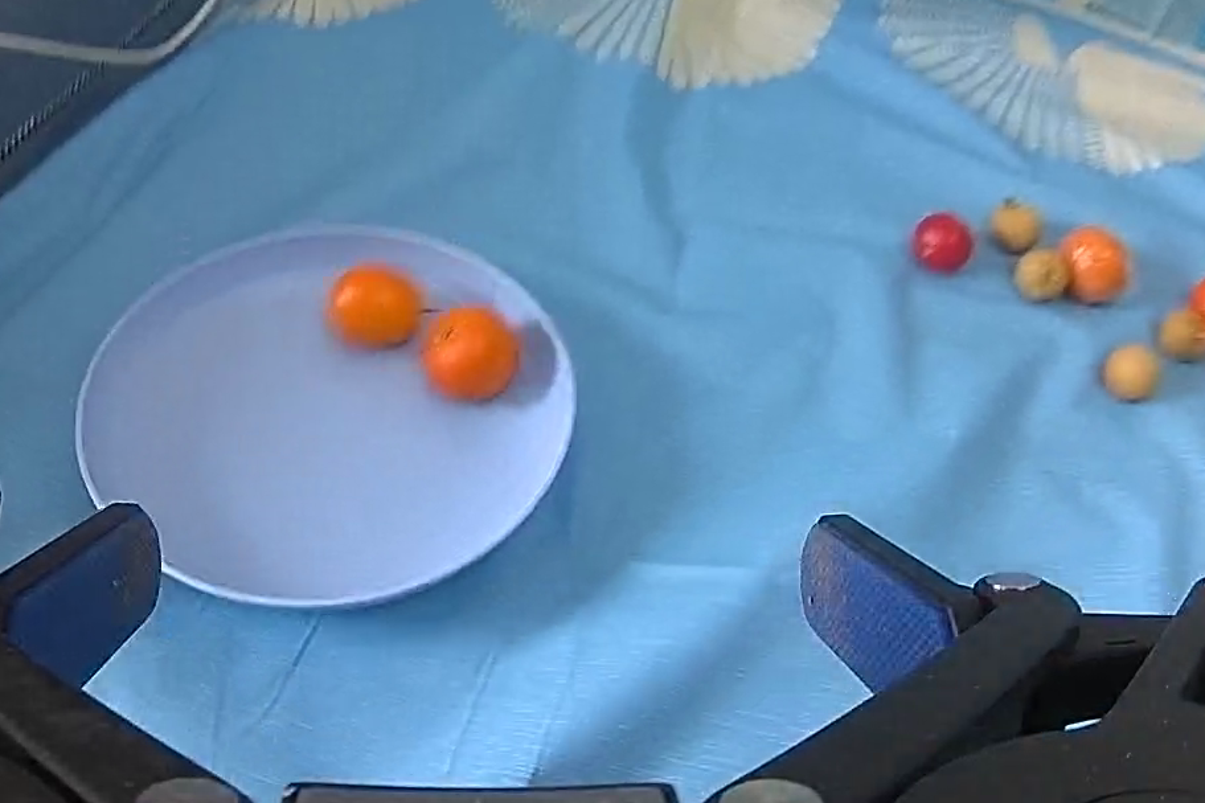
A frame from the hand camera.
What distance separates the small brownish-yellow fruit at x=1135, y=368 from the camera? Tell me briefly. 38.9cm or so.
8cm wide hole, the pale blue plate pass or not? No
